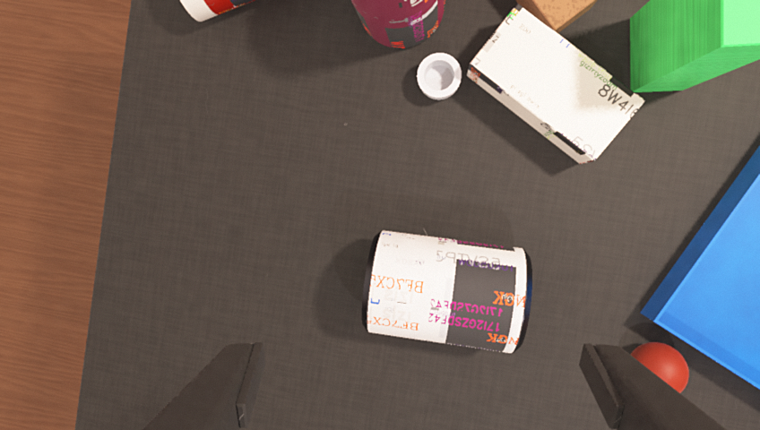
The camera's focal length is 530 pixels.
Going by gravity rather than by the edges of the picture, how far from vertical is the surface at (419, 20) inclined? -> about 0°
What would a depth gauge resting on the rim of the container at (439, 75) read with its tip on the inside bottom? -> about 1.5 cm
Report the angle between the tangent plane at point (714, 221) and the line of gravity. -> about 0°
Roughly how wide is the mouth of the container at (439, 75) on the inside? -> about 2.3 cm
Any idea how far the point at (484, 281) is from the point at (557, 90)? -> about 14.1 cm
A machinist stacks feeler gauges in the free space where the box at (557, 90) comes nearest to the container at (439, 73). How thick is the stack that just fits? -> about 0.5 cm
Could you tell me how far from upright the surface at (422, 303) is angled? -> about 85°
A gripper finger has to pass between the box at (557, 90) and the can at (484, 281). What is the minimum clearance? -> about 7.7 cm
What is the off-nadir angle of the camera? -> about 7°
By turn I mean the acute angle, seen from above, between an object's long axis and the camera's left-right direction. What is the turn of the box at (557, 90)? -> about 39°
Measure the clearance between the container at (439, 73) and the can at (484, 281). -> about 10.3 cm
